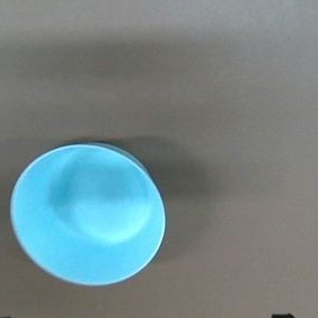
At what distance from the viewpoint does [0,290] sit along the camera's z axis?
0.427 meters

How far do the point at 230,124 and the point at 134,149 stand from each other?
0.269 ft

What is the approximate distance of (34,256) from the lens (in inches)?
13.88

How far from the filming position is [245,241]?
38.8cm

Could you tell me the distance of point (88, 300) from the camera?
1.386 ft

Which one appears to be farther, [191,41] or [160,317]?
[160,317]

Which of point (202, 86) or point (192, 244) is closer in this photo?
point (202, 86)

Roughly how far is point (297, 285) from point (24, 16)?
33.0cm

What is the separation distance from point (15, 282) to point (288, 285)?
26.0cm

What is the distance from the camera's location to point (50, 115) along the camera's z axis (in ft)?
1.195

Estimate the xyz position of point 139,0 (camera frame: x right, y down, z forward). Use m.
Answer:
(-0.015, -0.119, 0.329)

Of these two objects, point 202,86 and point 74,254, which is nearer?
point 202,86

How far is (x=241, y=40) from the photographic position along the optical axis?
1.090 feet

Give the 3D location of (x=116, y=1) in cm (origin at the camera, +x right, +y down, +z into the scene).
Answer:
(-3.2, -11.8, 33.1)

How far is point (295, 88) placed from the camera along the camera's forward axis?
341 mm

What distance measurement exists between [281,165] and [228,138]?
0.166 ft

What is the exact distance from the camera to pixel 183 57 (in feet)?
1.115

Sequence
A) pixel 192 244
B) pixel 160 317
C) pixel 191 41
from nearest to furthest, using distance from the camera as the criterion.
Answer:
pixel 191 41 < pixel 192 244 < pixel 160 317

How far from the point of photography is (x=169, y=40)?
1.104ft

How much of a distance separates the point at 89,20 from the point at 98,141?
9.6 cm

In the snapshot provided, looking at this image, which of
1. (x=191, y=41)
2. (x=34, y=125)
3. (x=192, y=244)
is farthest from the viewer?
(x=192, y=244)

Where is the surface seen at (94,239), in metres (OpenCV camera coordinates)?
(-0.057, 0.072, 0.389)

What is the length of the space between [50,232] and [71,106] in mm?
108
